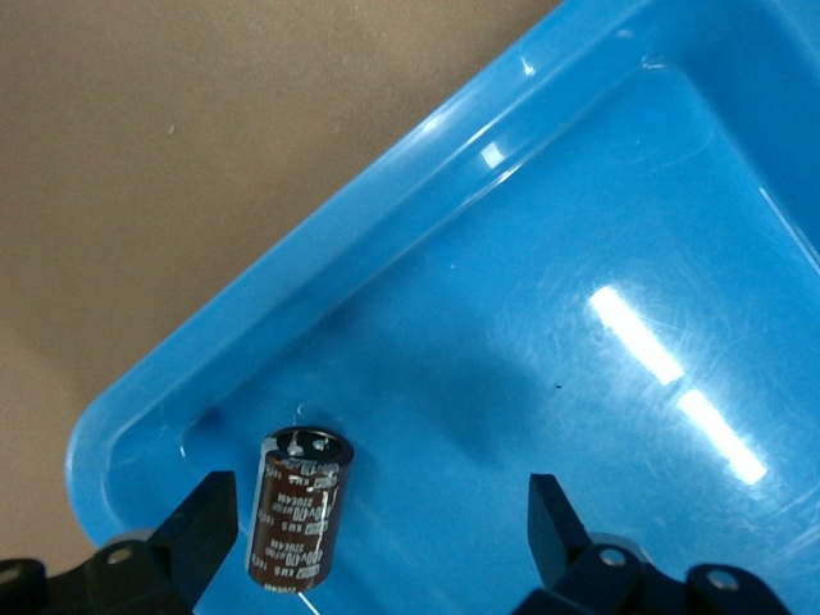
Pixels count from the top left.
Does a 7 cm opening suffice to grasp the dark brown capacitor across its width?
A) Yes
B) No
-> A
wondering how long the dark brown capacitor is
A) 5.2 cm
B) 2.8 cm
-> A
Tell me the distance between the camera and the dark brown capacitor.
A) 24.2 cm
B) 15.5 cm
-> B
